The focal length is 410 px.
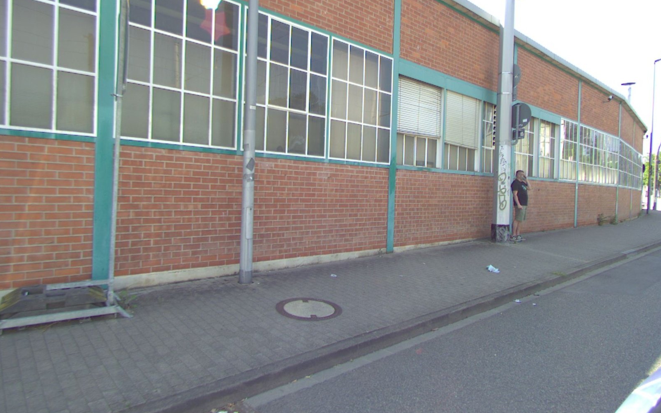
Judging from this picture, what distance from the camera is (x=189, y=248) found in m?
5.25

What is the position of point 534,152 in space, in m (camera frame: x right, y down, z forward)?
(6.04, -1.54, 12.35)

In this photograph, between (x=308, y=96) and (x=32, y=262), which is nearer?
(x=32, y=262)

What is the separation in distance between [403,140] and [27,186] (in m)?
6.28

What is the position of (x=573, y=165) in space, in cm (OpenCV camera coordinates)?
(822, -134, 1415)

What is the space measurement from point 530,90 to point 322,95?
7.77 metres

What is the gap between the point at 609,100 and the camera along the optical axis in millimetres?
16521

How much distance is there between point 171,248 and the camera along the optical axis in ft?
16.7

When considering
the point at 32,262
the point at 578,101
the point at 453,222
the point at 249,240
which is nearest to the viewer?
the point at 32,262

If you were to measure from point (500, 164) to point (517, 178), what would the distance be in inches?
27.8

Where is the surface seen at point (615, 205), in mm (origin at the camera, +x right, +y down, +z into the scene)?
(11823, -56, 17480)

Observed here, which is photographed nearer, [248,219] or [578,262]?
[248,219]

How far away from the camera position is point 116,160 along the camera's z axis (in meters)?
4.62

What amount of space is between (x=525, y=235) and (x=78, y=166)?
1067 cm

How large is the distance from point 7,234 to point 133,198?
1232 mm

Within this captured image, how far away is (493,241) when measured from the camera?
32.3ft

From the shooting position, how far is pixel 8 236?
13.1 ft

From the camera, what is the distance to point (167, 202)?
502cm

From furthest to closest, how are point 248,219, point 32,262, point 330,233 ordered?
1. point 330,233
2. point 248,219
3. point 32,262

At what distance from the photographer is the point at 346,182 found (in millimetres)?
7050

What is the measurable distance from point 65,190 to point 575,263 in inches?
330

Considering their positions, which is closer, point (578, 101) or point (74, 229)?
point (74, 229)

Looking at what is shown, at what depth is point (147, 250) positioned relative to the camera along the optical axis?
16.1ft
